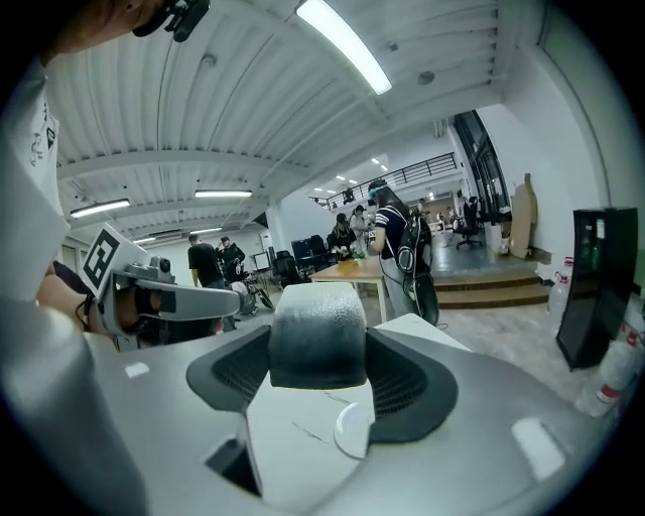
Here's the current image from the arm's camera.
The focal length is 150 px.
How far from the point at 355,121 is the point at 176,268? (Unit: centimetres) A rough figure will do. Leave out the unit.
664
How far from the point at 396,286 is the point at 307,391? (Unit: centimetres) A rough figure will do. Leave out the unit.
107
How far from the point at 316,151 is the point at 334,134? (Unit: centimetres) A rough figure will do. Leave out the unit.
56
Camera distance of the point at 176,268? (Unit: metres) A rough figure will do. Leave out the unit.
4.26
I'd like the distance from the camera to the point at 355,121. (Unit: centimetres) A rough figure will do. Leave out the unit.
194
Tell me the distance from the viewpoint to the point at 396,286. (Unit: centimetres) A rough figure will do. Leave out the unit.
118
